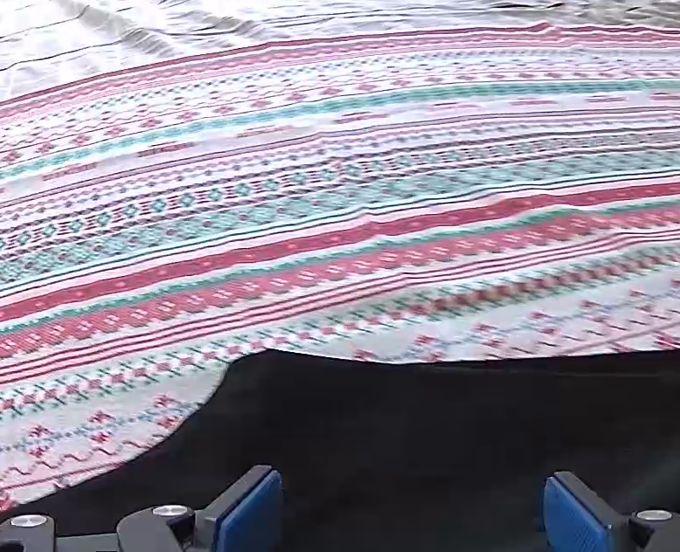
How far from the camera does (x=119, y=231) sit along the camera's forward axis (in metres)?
0.352

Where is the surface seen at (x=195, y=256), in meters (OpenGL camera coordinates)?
(-0.075, 0.011, -0.332)

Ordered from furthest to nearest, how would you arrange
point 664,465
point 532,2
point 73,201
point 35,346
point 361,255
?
point 532,2
point 73,201
point 361,255
point 35,346
point 664,465

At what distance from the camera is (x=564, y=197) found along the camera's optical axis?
371 mm

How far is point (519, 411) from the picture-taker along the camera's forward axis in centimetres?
23.4

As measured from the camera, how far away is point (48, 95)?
51.4 cm

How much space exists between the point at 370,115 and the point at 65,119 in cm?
23.9

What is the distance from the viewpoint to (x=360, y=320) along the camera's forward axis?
11.44 inches

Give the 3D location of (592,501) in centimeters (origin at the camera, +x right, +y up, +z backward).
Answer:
(4.6, -4.1, -10.8)

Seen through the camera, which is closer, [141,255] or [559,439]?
[559,439]

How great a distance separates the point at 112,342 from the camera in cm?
28.4

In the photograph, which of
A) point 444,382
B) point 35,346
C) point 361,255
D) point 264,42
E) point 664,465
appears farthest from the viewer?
point 264,42

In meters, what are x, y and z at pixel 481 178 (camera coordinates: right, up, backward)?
(0.084, 0.060, -0.387)

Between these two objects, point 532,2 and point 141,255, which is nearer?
point 141,255

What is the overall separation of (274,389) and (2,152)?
0.332 m

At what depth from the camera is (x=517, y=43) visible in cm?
57.8

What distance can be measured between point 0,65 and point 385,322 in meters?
0.554

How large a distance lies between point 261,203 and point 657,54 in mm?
466

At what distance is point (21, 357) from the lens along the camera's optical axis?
0.915 feet

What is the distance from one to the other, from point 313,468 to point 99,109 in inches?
14.78

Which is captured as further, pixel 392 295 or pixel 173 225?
pixel 173 225

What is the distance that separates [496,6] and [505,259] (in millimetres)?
470

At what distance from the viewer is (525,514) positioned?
0.200 m
